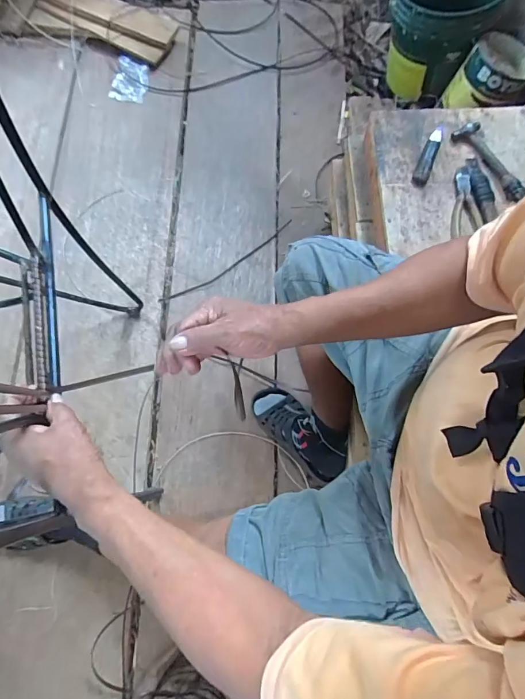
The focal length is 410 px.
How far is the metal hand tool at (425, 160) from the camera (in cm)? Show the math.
Opposite edges: (441, 126), (416, 187)
Actual span parallel to the image plane ≈ 11.9 cm
Span in the image = sqrt((441 - 416)^2 + (187 - 126)^2) = 66 px
Distance from the camera = focal length * actual span / span in the image = 410 * 11.9 / 66 = 73.9 cm
